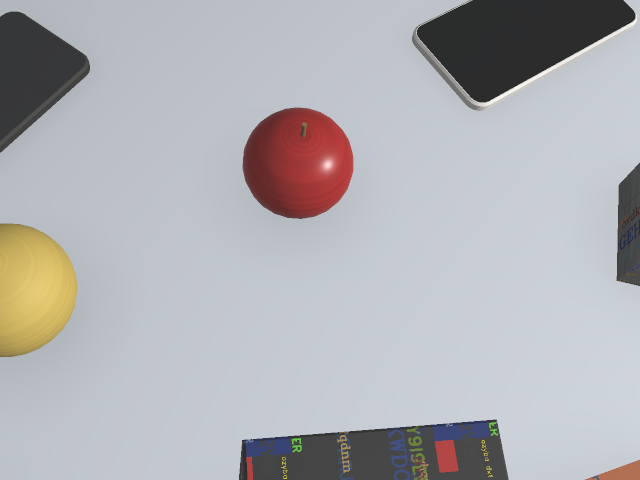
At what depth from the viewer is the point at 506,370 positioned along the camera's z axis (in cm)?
42.2

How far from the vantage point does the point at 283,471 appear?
0.190 metres

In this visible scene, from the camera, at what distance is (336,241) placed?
1.460 ft

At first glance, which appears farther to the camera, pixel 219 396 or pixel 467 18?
pixel 467 18

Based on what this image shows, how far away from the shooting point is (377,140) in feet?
1.573

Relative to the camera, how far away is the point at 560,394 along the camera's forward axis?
41.9 centimetres

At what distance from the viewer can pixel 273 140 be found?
1.329ft

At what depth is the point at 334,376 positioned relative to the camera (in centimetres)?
40.9

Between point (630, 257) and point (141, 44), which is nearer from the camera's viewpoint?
point (630, 257)

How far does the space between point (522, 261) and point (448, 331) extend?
67mm

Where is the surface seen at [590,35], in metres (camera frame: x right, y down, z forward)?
(0.190, -0.144, 0.528)

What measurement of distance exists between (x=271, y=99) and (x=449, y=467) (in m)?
0.332

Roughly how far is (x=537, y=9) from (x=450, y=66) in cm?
8.8

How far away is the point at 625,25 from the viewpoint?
0.535 m

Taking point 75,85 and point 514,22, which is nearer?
point 75,85

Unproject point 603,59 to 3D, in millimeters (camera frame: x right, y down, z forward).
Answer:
(200, -127, 530)

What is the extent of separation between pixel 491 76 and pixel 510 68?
0.053ft

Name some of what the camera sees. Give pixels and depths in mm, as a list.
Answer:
- phone (515, 42): 517 mm
